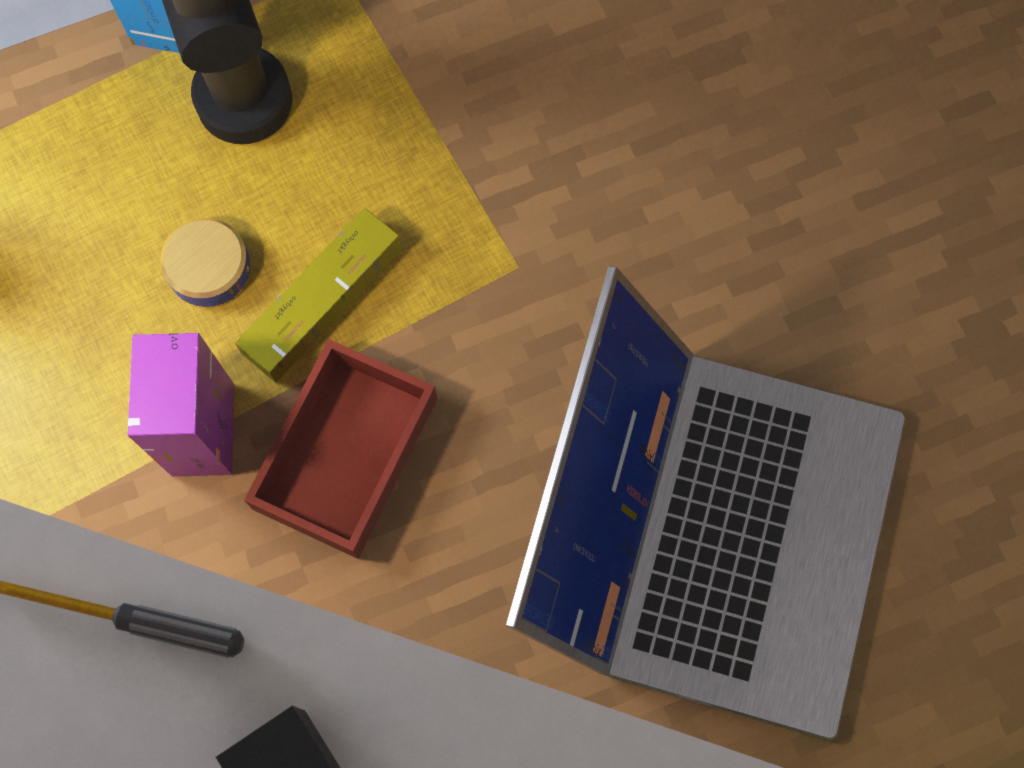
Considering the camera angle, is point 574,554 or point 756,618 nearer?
point 574,554

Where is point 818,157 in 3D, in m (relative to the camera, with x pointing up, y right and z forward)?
(0.235, 0.318, 1.465)

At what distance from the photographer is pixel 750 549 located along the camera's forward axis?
4.391ft

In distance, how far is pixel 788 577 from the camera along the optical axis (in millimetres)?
1332

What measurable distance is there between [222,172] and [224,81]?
0.371ft

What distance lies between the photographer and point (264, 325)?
137.7 centimetres

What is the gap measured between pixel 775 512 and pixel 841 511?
63 mm

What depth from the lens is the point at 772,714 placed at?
1297 mm

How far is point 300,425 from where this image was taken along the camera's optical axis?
53.94 inches

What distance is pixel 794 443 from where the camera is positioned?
1.37m

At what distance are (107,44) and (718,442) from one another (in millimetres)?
768

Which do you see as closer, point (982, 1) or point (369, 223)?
point (369, 223)

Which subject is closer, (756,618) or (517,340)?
(756,618)

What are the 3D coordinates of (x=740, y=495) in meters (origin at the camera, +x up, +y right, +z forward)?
(-0.107, 0.219, 1.354)

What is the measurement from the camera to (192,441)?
1.24 metres

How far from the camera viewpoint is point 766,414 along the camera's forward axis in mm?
1375

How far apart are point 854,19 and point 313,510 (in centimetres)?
77.0
